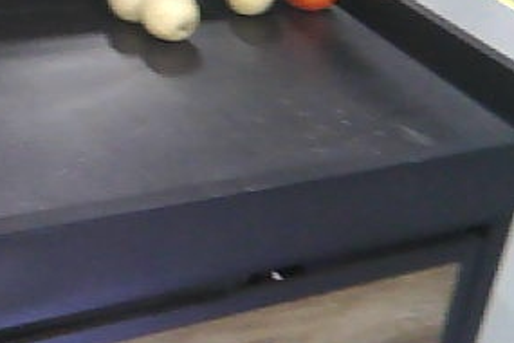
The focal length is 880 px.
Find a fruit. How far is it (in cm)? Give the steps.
Position in the image: (172, 15)
Opposite edges: (143, 12), (199, 12)
Span in the image = 199 - 143 = 56 px
Real span ≈ 8.0 cm
Depth = focal length × real span / span in the image = 880 × 8.0 / 56 = 125.7 cm
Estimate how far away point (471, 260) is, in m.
1.18
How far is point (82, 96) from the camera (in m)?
1.14
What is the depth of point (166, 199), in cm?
82.1
